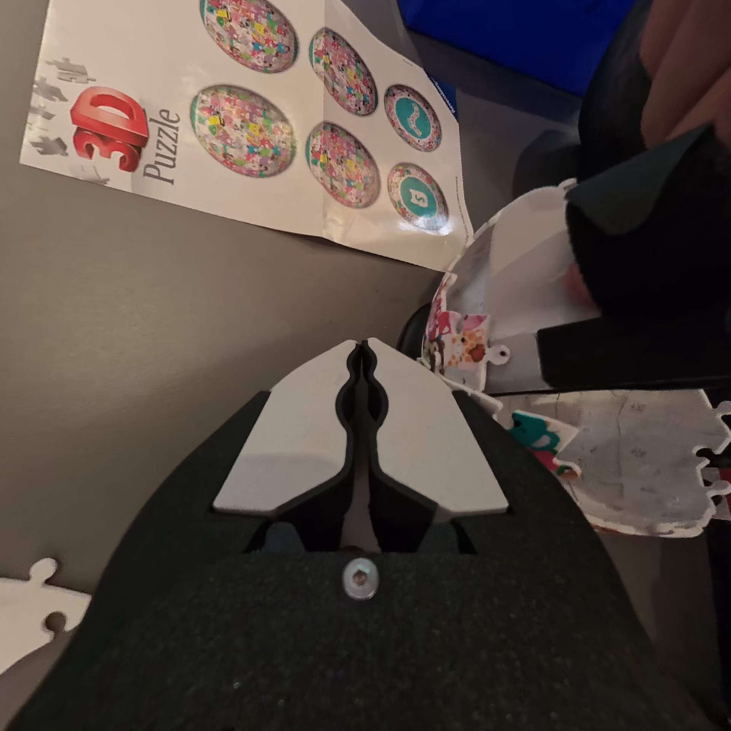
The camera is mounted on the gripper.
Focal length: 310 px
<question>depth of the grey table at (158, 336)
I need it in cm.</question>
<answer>11.5</answer>
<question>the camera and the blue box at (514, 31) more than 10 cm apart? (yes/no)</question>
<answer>Yes.</answer>
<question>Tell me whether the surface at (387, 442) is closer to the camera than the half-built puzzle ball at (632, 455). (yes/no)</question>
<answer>Yes.</answer>
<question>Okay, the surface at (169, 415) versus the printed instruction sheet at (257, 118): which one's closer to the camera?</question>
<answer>surface at (169, 415)</answer>
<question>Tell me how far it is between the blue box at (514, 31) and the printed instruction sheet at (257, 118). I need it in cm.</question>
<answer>22.6</answer>
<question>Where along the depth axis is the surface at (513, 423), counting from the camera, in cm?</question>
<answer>9.1</answer>
